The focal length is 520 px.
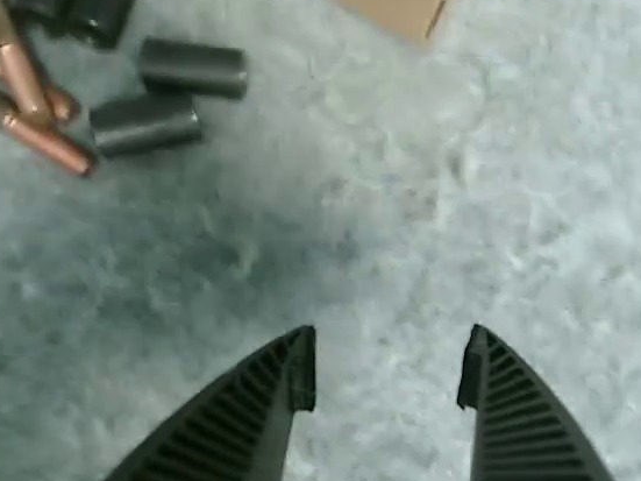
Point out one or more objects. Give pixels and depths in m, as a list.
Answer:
- sleeves [169,100]: 0.183 m

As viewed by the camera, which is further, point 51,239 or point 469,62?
point 469,62

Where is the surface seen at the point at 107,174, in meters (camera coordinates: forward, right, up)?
(0.187, -0.073, 0.023)

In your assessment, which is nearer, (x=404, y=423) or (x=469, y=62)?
(x=404, y=423)

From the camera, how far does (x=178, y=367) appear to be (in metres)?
0.173

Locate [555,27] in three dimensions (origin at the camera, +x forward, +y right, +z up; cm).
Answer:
(21.9, 10.0, 9.0)

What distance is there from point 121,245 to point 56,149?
37 millimetres

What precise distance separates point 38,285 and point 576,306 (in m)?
0.185

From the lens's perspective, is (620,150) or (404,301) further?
(620,150)

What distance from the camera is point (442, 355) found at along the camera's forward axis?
0.180 m

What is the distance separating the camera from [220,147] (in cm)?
19.3

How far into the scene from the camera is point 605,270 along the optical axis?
0.193 m

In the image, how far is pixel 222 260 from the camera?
0.182 m

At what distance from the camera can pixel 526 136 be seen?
20.4 cm

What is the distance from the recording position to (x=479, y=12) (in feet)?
0.713

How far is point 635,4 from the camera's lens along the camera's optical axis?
22.6 centimetres

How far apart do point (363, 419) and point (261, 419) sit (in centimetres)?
8.4

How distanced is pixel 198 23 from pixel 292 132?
0.184 ft
